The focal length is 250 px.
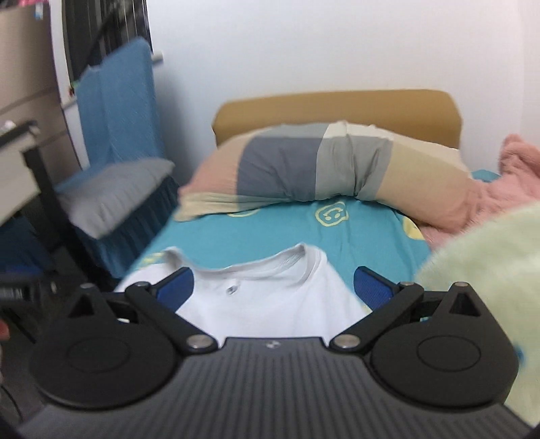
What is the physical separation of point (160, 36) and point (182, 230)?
0.904 metres

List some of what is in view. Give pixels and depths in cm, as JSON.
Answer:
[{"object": "T-shirt", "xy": [270, 297], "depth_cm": 31.1}]

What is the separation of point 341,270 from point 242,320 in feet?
0.516

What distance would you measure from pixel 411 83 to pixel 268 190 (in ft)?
2.091

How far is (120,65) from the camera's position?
0.729m

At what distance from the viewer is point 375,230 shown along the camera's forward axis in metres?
0.409

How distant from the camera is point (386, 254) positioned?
0.358 metres

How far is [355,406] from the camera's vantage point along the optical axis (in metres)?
0.035

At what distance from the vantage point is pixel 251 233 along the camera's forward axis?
0.450m

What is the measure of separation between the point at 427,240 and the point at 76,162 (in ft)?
6.367

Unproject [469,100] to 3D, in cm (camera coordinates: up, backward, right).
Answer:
(39.1, -62.6, 69.4)

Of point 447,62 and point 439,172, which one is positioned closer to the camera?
point 439,172

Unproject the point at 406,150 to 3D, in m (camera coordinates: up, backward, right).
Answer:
(0.122, -0.451, 0.268)

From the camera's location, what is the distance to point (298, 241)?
1.366 feet

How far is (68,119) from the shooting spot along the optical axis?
117.8cm

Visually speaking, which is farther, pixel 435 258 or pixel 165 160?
pixel 165 160

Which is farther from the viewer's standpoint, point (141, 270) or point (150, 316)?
point (141, 270)

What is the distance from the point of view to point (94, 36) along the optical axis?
92.1 cm
